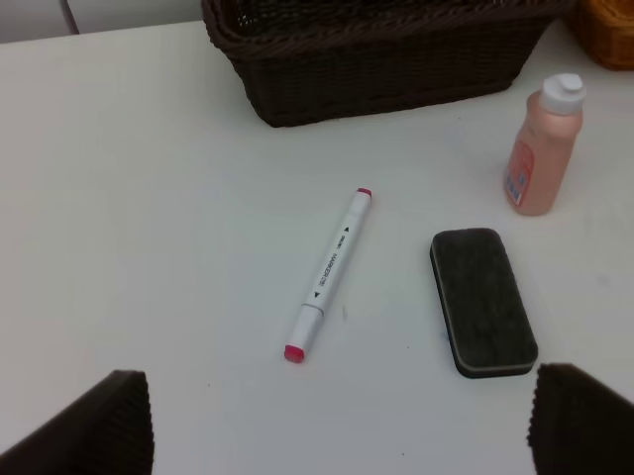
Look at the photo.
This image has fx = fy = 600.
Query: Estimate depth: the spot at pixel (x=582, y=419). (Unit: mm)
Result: 100
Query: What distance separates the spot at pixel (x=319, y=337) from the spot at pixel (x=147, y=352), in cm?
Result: 12.2
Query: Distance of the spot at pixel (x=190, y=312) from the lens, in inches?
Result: 17.5
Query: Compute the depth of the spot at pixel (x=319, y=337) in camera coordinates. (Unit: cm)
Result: 42.8
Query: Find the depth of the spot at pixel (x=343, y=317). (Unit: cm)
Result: 43.9
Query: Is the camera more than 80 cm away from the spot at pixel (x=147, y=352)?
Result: no
